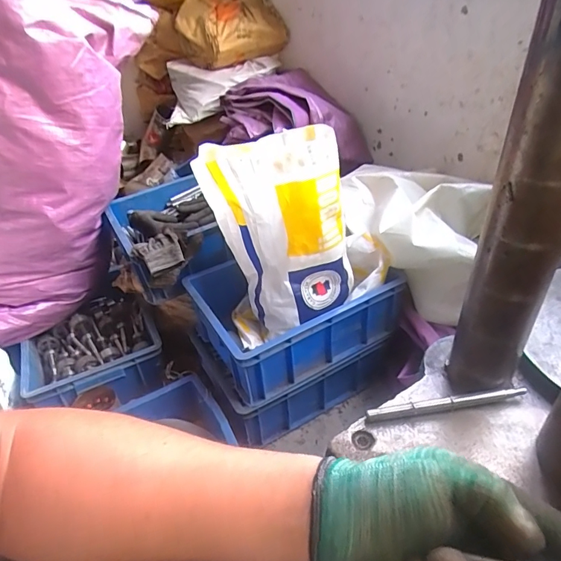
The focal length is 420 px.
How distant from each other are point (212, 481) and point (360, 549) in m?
0.101

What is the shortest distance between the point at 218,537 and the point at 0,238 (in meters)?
0.808

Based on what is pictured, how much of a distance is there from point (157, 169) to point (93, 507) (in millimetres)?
1252

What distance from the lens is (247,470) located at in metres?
0.284

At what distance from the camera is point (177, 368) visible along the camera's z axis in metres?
1.007

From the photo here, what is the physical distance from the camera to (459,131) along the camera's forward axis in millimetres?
992

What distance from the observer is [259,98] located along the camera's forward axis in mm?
1080

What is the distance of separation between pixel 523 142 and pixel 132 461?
1.166ft

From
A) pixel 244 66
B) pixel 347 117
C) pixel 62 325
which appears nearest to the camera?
pixel 62 325

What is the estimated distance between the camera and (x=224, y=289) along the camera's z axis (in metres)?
0.957

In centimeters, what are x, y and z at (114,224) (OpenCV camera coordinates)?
(-37.2, -12.6, 94.7)

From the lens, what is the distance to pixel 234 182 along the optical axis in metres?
0.718

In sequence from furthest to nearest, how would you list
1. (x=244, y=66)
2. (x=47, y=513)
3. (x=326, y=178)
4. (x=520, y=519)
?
(x=244, y=66)
(x=326, y=178)
(x=47, y=513)
(x=520, y=519)

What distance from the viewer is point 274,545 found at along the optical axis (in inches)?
10.60

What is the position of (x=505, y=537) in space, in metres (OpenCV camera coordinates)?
(0.122, 0.139, 0.229)

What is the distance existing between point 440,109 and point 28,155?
0.909 m

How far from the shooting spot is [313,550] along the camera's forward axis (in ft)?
0.859

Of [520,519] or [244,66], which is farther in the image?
[244,66]

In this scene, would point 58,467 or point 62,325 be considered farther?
point 62,325

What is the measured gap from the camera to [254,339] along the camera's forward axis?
34.73 inches

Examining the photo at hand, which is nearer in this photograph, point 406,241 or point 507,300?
point 507,300

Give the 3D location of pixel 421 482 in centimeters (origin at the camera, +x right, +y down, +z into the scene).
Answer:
(8.0, 11.5, 24.0)

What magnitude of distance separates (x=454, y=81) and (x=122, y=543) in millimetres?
1045
